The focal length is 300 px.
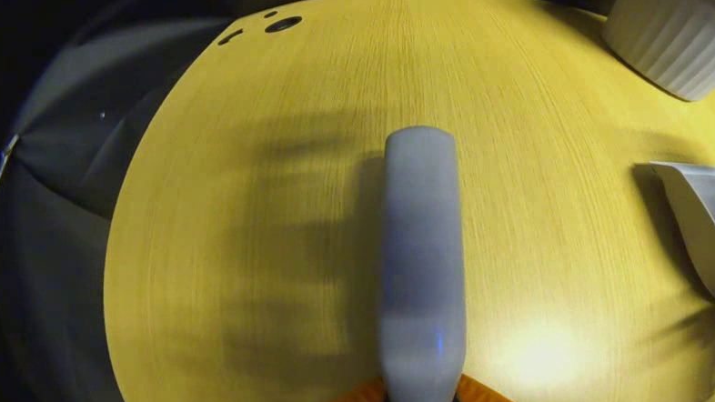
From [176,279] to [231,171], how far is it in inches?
3.93

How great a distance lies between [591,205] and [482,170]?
7.9cm

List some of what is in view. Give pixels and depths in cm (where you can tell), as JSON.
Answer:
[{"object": "broom", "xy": [421, 274]}, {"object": "bin", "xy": [684, 29]}, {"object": "desktop", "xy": [252, 229], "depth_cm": 18.2}]

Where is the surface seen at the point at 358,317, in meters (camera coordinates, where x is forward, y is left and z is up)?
(0.148, 0.001, -0.072)

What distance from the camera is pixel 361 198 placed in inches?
6.83

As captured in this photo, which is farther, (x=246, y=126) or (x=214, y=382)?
(x=246, y=126)

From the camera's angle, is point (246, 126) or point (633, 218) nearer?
point (633, 218)

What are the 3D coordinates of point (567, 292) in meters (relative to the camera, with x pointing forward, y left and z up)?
(0.127, -0.119, -0.057)

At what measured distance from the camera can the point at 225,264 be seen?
178 mm

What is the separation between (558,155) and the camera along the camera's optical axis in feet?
0.523

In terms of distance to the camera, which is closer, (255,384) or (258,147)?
(255,384)

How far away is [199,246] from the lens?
0.617 ft

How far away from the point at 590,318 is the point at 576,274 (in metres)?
0.034

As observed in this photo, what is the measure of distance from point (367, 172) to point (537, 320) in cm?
14.2

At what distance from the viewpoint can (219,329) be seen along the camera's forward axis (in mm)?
164

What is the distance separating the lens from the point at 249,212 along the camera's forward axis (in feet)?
0.614

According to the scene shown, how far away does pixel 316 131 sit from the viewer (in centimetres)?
19.9

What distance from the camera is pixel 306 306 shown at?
0.157 m
